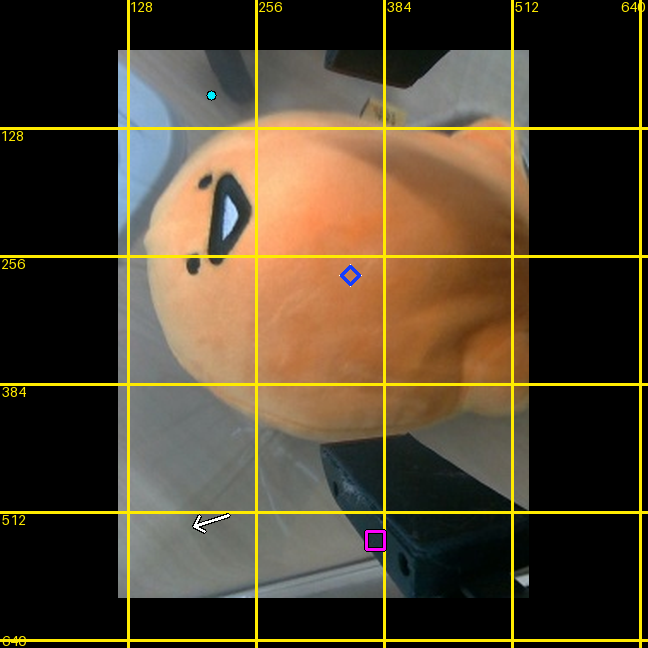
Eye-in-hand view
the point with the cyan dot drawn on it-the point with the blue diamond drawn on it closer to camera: point with the blue diamond drawn on it
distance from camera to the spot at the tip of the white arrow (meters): 0.23
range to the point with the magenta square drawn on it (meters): 0.07
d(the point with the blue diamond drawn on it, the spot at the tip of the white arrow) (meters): 0.22
